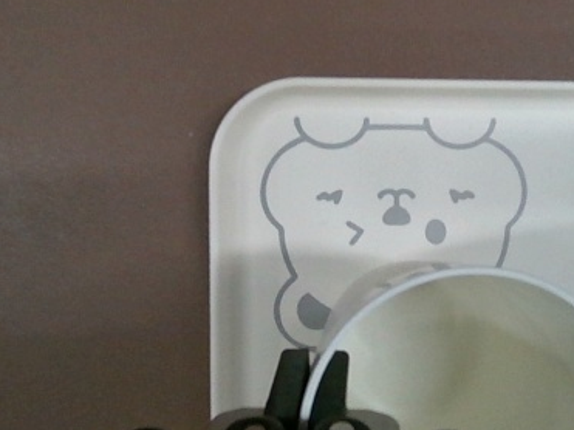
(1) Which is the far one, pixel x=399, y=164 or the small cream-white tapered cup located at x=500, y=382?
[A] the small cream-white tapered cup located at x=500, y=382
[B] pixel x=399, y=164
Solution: [B] pixel x=399, y=164
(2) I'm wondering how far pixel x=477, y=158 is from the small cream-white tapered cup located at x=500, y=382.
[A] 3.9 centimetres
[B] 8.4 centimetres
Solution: [B] 8.4 centimetres
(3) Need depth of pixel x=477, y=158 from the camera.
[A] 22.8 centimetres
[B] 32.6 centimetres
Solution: [A] 22.8 centimetres
